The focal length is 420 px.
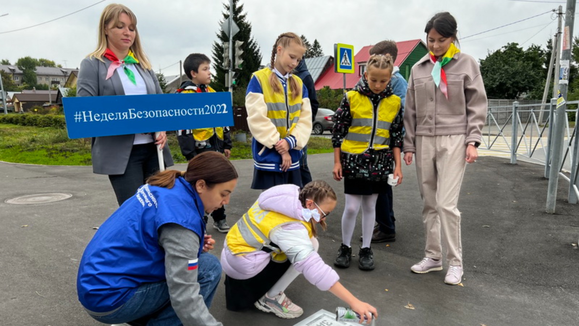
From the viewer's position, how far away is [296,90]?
3441 mm

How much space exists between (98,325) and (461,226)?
385cm

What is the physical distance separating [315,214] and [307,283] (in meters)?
1.00

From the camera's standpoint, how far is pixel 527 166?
30.1 ft

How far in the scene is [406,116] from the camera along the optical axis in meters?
3.52

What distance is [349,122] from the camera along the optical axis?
136 inches

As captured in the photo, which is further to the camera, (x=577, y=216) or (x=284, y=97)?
(x=577, y=216)

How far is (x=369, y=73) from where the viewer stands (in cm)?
325

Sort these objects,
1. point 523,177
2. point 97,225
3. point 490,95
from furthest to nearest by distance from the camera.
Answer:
point 490,95, point 523,177, point 97,225

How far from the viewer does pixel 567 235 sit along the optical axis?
4.25 metres

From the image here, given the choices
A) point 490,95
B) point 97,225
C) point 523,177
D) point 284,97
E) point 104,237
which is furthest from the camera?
point 490,95

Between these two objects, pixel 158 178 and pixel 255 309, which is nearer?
pixel 158 178

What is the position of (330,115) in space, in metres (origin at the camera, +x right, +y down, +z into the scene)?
(2.15, -2.49, 21.69)

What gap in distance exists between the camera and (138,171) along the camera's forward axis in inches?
116

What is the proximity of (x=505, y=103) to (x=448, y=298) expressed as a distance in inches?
1331

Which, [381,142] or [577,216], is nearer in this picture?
[381,142]

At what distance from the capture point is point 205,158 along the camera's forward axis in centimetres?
198

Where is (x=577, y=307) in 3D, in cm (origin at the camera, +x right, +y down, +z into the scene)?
(195, 98, 281)

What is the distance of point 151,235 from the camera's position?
5.99ft

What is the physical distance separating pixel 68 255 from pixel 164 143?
165cm

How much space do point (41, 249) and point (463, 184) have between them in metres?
6.12

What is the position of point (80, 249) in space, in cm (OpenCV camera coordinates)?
(-197, 82, 391)

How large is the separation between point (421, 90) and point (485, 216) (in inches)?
97.5
